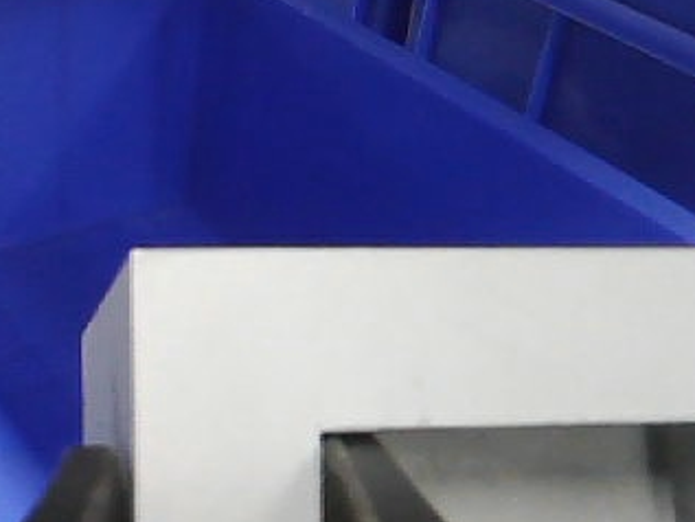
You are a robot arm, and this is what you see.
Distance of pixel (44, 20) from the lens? It's 550 mm away.
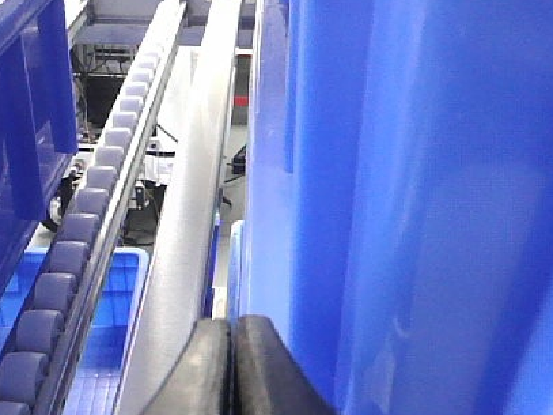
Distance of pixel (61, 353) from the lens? It's 371 mm away.
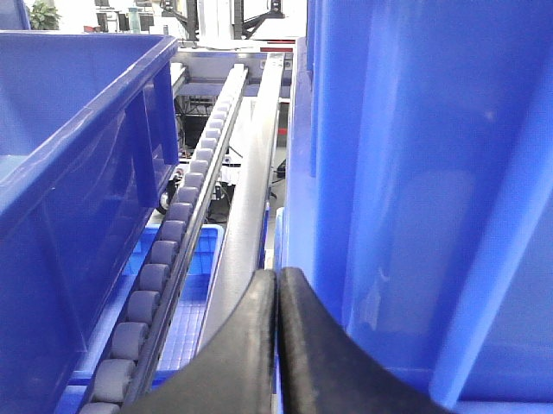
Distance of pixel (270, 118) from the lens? It's 686 mm away.
